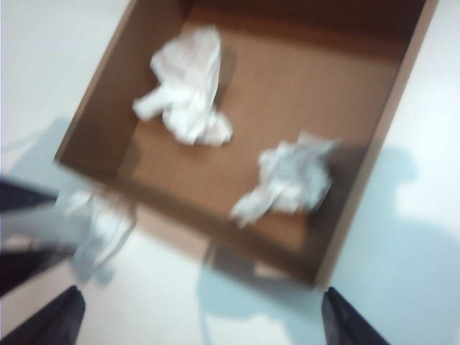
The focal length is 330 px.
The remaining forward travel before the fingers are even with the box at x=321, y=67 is 19 centimetres.
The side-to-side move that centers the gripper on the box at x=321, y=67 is 7 centimetres right.
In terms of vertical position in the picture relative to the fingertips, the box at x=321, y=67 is further up.
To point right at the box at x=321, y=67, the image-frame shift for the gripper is up.
